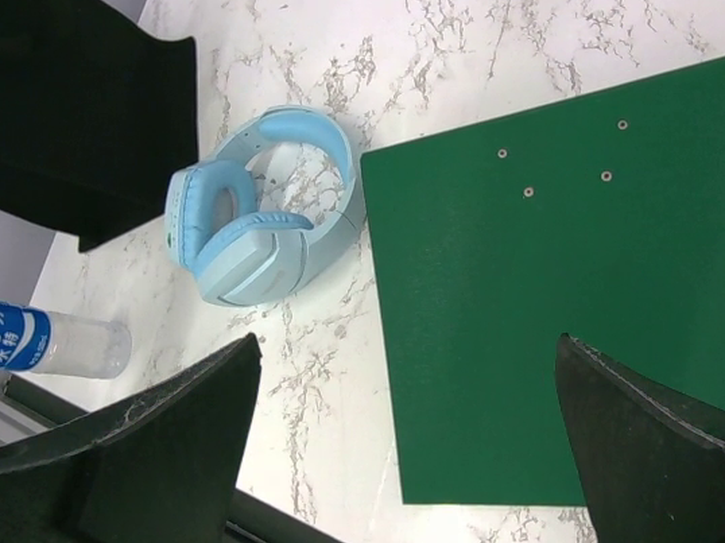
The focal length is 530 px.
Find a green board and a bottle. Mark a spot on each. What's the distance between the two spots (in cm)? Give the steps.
Green board: pixel (674, 236), depth ≈ 33.9 cm
Bottle: pixel (33, 340), depth ≈ 50.9 cm
Difference in the image plane ≈ 54.7 cm
Depth difference = 50.9 - 33.9 = 17.0 cm
Distance = sqrt(difference in the image plane^2 + depth difference^2) = sqrt(54.7^2 + 17.0^2) = 57.3 cm
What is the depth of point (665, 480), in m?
0.08
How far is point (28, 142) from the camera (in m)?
0.50
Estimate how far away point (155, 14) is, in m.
0.77
